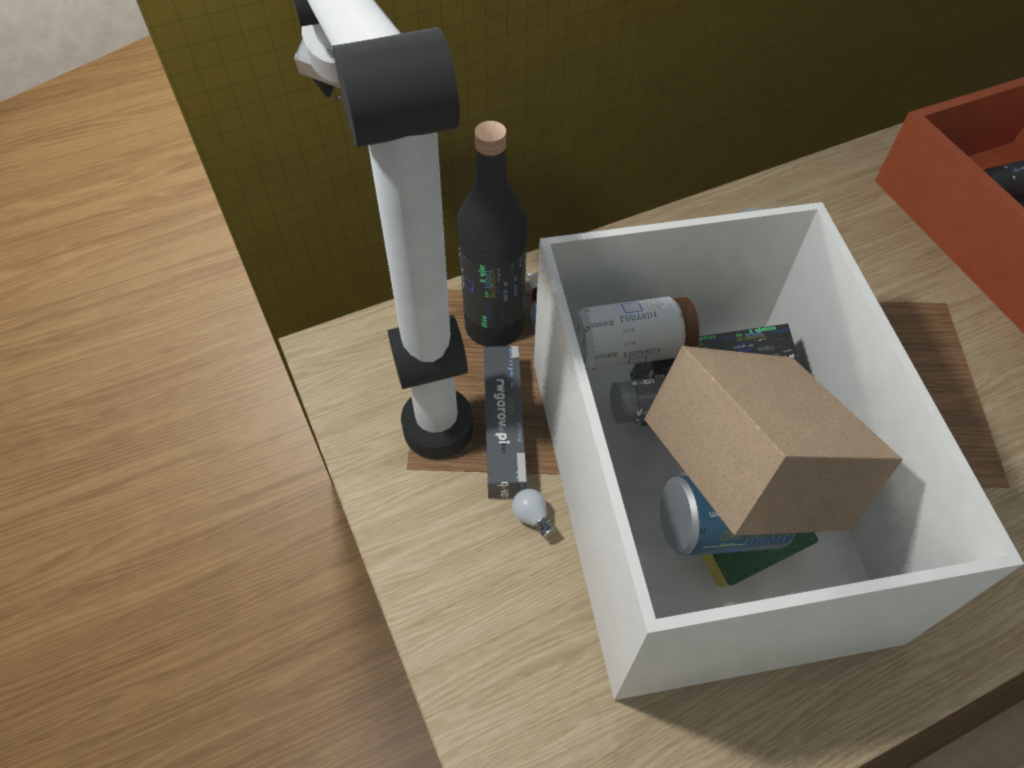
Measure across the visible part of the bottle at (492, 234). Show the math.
Actual size ≈ 7.3 cm
Edges: (458, 234), (526, 234)
Size in pixels = 526 − 458 = 68 px
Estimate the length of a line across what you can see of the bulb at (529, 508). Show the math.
Actual size ≈ 4.5 cm
Edges: (523, 490), (538, 530)
Size in pixels = √((538 − 523)² + (530 − 490)²) = 43 px
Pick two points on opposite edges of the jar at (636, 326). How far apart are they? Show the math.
Actual size ≈ 6.0 cm
Edges: (633, 301), (641, 361)
Size in pixels = √((641 − 633)² + (361 − 301)²) = 61 px
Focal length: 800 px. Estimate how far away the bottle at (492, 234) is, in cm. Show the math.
Distance = focal length × actual size ÷ size in pixels = 800 × 7.3 ÷ 68 = 85.9 cm
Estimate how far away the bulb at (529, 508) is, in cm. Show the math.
Distance = focal length × actual size ÷ size in pixels = 800 × 4.5 ÷ 43 = 83.7 cm
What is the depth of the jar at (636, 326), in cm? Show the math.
Distance = focal length × actual size ÷ size in pixels = 800 × 6.0 ÷ 61 = 78.7 cm
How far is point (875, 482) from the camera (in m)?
0.688
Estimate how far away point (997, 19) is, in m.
1.552
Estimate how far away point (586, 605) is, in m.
0.822
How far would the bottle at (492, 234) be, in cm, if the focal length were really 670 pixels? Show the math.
Distance = focal length × actual size ÷ size in pixels = 670 × 7.3 ÷ 68 = 71.9 cm
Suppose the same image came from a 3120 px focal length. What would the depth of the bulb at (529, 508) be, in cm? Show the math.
Distance = focal length × actual size ÷ size in pixels = 3120 × 4.5 ÷ 43 = 326.5 cm
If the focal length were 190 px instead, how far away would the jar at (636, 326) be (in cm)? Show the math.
Distance = focal length × actual size ÷ size in pixels = 190 × 6.0 ÷ 61 = 18.7 cm
